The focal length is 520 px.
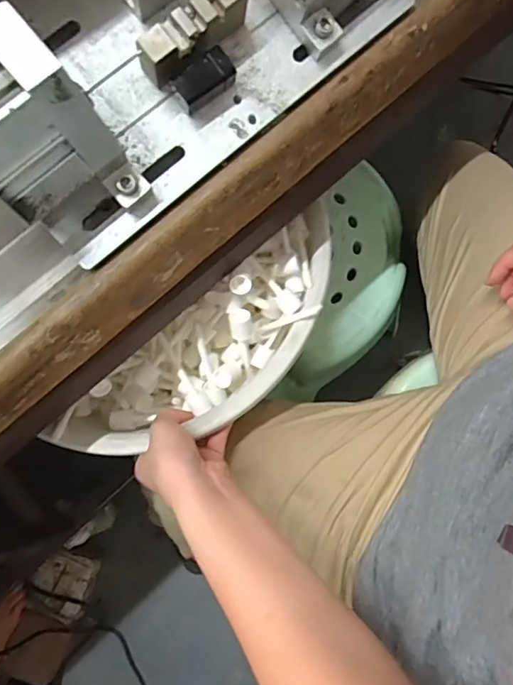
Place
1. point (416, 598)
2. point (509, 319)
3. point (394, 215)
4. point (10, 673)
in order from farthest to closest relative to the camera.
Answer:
1. point (10, 673)
2. point (394, 215)
3. point (509, 319)
4. point (416, 598)

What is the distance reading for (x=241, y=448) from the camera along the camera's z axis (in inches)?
18.59

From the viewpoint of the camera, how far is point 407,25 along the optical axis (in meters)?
0.346

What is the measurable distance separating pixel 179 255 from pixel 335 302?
309 millimetres

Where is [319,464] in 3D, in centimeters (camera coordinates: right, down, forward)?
(5.6, 10.4, 43.4)

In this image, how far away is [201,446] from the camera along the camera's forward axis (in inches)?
17.59

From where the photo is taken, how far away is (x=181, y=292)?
400mm

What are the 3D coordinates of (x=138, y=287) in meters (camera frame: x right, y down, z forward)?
(-0.076, -0.035, 0.349)

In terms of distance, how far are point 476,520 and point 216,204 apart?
0.248 metres

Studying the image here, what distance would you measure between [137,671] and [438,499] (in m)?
0.871

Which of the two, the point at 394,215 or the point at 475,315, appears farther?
the point at 394,215

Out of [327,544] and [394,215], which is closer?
[327,544]

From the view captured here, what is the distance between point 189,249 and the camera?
36.1 cm

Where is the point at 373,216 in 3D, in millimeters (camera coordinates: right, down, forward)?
(152, -159, 645)

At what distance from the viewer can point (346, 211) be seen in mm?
645

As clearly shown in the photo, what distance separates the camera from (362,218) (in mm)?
644

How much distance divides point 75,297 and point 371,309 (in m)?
0.375

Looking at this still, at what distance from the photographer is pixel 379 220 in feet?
2.115

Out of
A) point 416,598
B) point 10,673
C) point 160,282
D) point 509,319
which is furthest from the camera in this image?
point 10,673

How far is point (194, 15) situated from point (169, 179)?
90 millimetres

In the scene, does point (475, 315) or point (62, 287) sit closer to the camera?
point (62, 287)

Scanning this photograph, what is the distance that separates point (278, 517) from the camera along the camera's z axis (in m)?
0.423

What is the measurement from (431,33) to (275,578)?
0.382 m
